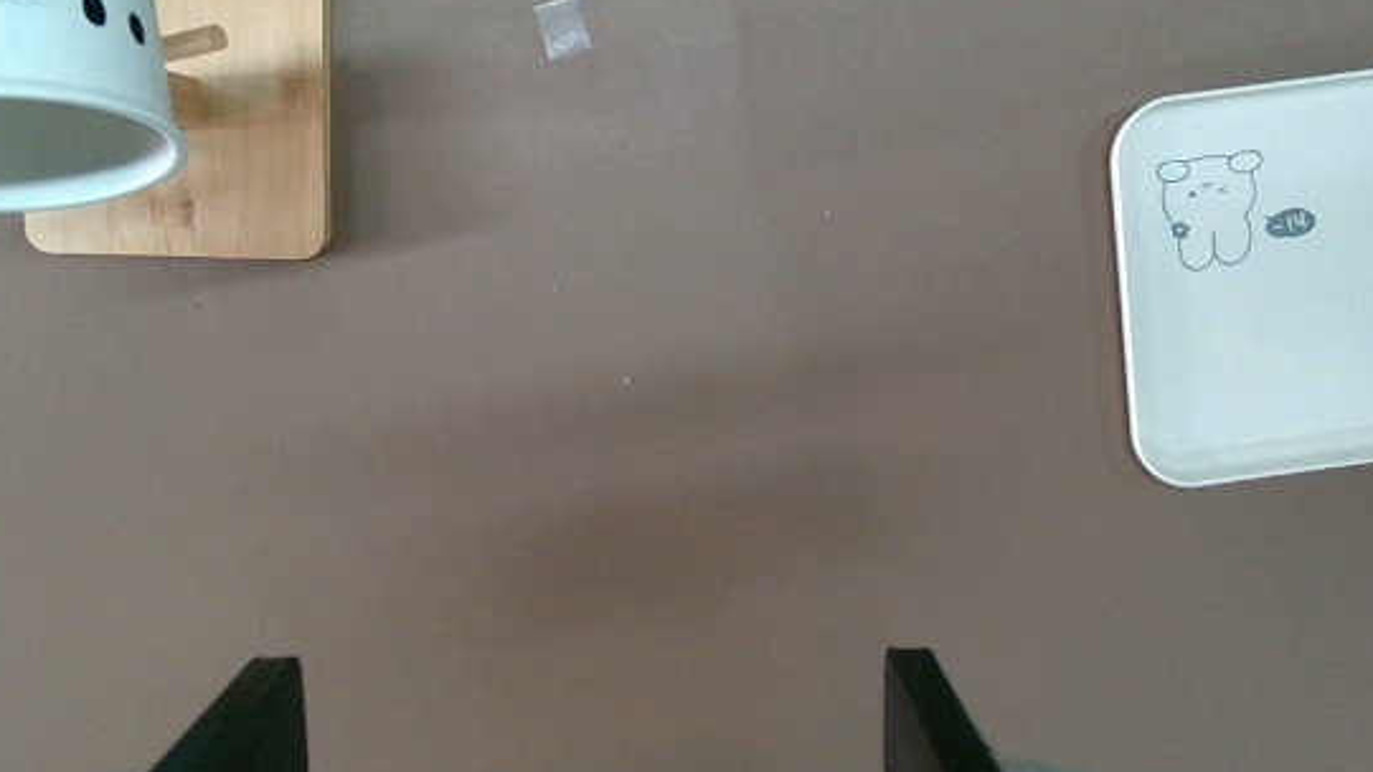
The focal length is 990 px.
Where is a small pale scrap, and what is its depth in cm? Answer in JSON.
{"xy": [562, 19], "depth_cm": 52.6}
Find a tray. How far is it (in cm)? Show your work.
Location: (1290, 214)
Edge pixels: (1285, 82), (1314, 469)
Size in pixels = √((1314 − 1285)² + (469 − 82)²) = 388 px
True size ≈ 22.0 cm
Distance from the camera = focal length × true size / size in pixels = 990 × 22.0 / 388 = 56.1 cm
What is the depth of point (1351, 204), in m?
0.54
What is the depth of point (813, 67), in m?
0.53
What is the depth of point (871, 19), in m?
0.53
